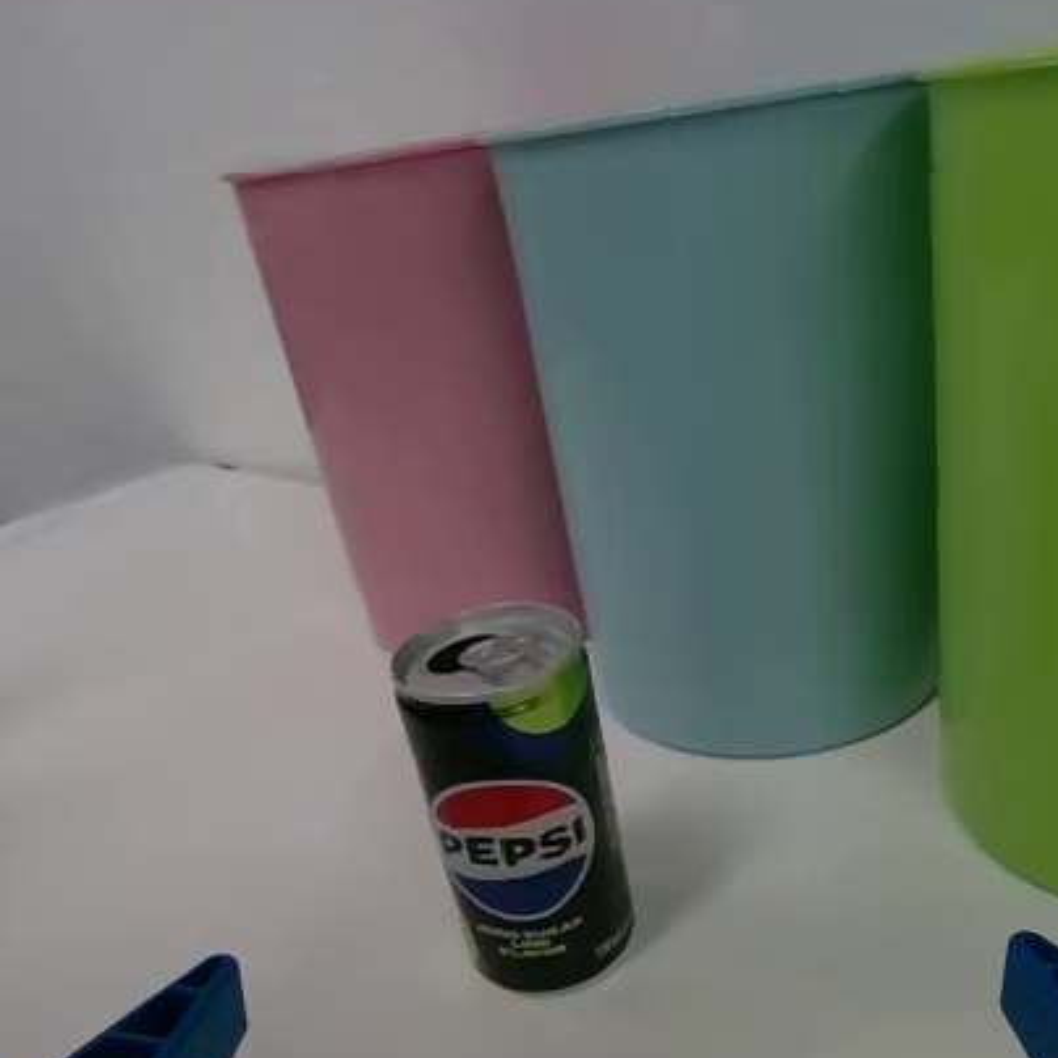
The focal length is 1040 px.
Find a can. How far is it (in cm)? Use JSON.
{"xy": [504, 737], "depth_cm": 25.8}
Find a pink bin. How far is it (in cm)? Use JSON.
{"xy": [399, 318], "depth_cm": 40.2}
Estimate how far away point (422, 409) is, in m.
0.421
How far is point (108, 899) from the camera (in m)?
0.372
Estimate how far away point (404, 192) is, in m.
0.377
